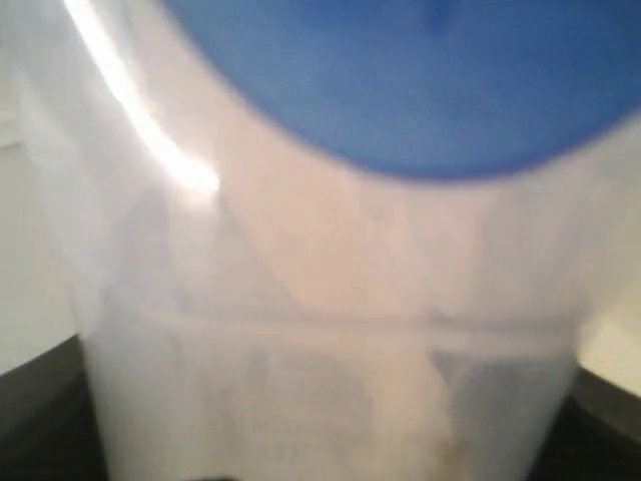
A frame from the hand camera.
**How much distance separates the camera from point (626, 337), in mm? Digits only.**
198

